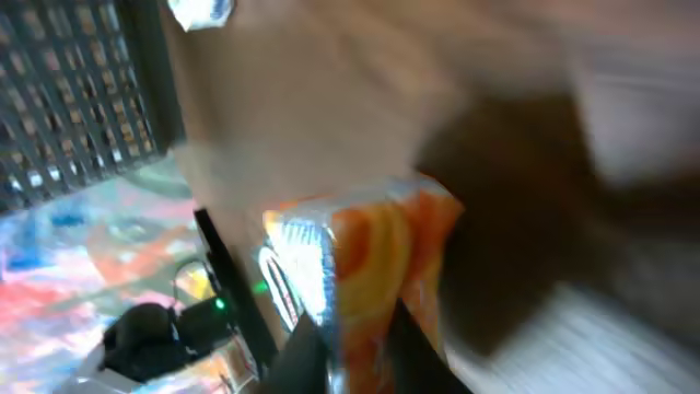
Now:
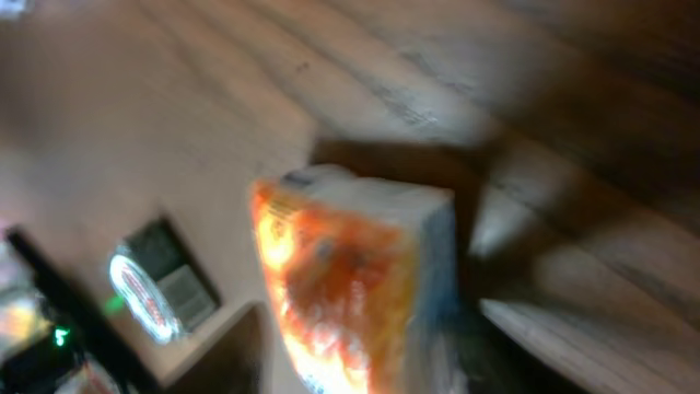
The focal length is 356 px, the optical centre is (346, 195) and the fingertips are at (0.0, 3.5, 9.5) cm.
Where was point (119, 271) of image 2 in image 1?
[266, 262]
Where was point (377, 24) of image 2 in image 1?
out of view
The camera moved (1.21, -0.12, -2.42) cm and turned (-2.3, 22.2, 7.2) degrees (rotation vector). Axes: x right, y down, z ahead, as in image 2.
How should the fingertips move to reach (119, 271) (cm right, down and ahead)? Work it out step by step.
Same point in image 1: (266, 262)
Lens distortion: small
Without the rotation = (266, 262) rotated by (2.3, -22.2, -7.2) degrees = (111, 279)
Parallax in x = 111 − 119 = -8 px, too small to triangulate
Estimated depth ≈ 21.4 cm
Right of the camera ≈ -13.8 cm
Down from the camera ≈ 4.7 cm
From the fingertips = (right, down, depth) − fingertips = (-13.8, 4.7, 21.4) − (0.0, 3.5, 9.5) = (-13.8, 1.2, 11.9) cm
Is that point where the fingertips would close? no
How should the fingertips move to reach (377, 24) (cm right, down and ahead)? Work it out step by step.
Same point in image 1: out of view, so can't triangulate
Estimated depth ≈ 8.4 cm
Right of the camera = (x − centre x) × depth / focal length = (377 − 346) × 8.4 / 356 = 0.7 cm
Down from the camera = (y − centre y) × depth / focal length = (24 − 195) × 8.4 / 356 = -4.0 cm
From the fingertips = (right, down, depth) − fingertips = (0.7, -4.0, 8.4) − (0.0, 3.5, 9.5) = (0.7, -7.5, -1.1) cm
Is that point where the fingertips would close? no
